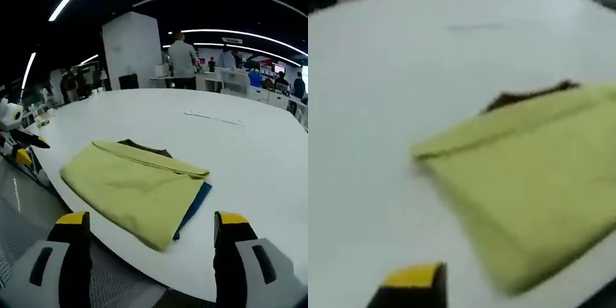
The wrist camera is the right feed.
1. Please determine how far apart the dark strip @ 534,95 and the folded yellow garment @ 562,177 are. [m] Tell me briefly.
Approximately 0.141 m.
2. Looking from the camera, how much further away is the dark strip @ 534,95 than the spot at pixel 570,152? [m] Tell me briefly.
0.069 m.
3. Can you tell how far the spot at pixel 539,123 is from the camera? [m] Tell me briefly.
The spot at pixel 539,123 sits about 0.307 m away.
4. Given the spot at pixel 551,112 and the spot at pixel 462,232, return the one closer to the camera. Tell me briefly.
The spot at pixel 462,232 is closest.
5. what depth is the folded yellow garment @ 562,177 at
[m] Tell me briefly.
Approximately 0.248 m.
